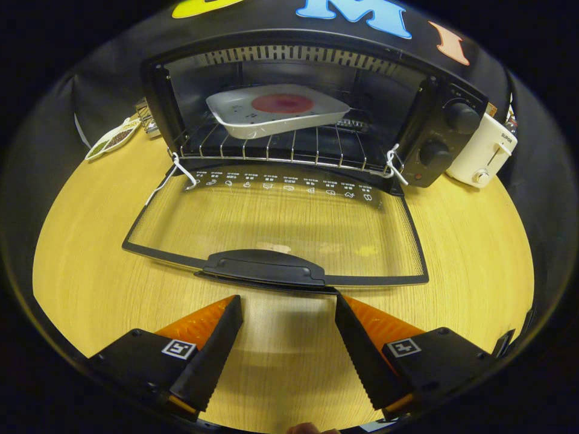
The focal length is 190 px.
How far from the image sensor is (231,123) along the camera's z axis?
0.558 ft

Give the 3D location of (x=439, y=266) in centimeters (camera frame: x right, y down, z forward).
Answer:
(16.0, 6.0, 15.4)

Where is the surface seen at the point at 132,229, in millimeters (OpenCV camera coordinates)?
(-157, 13, 147)

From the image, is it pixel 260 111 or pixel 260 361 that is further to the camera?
pixel 260 111

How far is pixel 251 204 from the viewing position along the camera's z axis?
0.612ft

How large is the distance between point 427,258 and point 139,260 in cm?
29.2

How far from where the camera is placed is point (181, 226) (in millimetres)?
164

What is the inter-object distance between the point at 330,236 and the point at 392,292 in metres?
0.083

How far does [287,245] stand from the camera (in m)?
0.160

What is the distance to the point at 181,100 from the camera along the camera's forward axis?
13.6cm

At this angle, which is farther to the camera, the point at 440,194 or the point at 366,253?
the point at 440,194

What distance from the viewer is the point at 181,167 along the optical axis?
0.176 meters

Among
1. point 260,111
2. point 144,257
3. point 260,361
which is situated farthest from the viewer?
point 260,111

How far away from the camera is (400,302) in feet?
0.440

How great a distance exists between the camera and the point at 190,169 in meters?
0.189

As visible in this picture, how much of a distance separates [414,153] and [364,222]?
0.337ft

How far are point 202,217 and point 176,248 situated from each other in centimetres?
4.3

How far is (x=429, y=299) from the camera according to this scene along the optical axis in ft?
0.434

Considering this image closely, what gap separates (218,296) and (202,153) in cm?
16.0

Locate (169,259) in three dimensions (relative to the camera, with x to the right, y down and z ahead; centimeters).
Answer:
(-9.7, 3.9, 13.1)

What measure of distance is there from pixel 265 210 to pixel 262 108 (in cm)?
14.4

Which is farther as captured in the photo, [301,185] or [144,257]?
[301,185]

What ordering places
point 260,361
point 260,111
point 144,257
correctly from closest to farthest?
point 260,361 < point 144,257 < point 260,111
